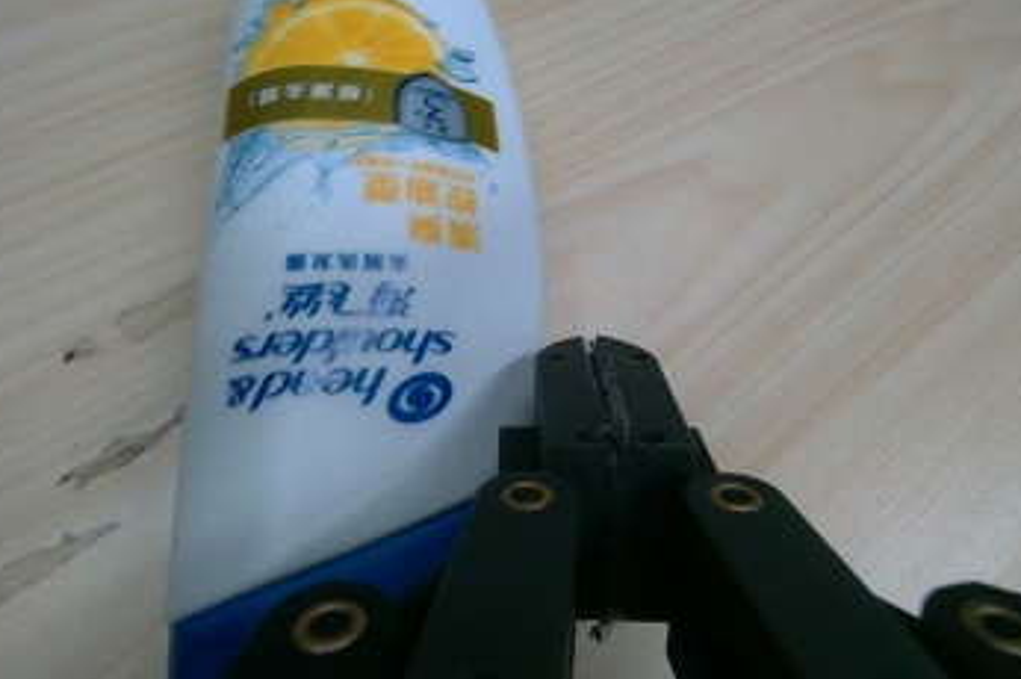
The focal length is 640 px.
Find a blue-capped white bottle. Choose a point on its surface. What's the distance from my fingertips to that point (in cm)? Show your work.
Where the fingertips would meet: pixel (588, 391), depth ≈ 11.4 cm
Blue-capped white bottle: pixel (370, 338), depth ≈ 11.1 cm
Ahead = object depth − fingertip depth = 11.1 − 11.4 = -0.3 cm
Right of the fingertips ≈ -3.8 cm
Down from the fingertips ≈ -0.9 cm
Distance = √(ahead² + right² + down²) = √((-0.3)² + (-3.8)² + (-0.9)²) = 3.9 cm
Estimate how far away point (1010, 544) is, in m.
0.133
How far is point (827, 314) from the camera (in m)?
0.151
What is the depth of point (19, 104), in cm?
14.8
